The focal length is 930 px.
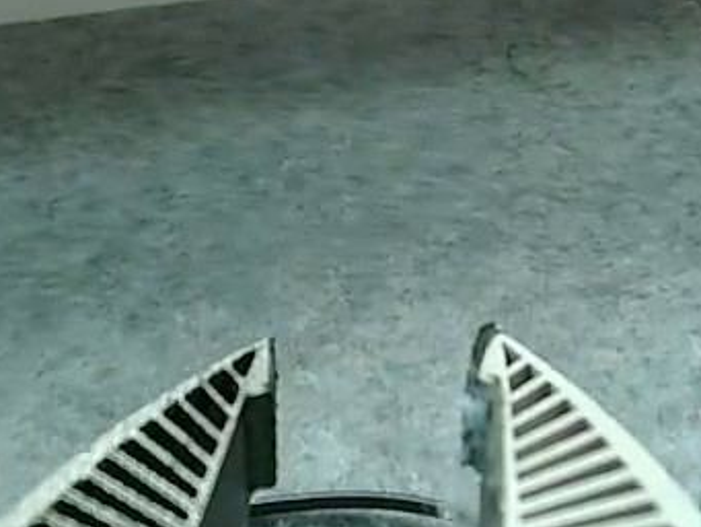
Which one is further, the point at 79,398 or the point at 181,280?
the point at 181,280

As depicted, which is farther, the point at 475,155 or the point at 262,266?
the point at 475,155

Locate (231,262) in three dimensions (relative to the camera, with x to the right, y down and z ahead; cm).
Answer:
(-3.4, 0.0, 26.7)

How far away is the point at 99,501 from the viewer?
92 mm

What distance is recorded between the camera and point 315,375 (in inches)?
9.26

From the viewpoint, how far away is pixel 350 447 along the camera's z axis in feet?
0.72

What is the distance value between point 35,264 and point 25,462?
2.77 inches

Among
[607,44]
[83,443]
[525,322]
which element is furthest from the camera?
[607,44]

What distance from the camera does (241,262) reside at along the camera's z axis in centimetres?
26.7

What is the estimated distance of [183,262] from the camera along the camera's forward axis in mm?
267

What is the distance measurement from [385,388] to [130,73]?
180 mm

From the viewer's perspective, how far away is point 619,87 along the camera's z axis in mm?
332

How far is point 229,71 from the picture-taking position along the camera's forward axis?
34.7 centimetres

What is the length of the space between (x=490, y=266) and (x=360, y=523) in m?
0.09

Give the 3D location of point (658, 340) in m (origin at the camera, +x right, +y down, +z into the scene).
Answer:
(0.079, 0.020, 0.241)

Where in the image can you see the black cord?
(340,505)

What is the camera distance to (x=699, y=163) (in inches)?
11.69

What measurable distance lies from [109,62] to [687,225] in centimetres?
21.7
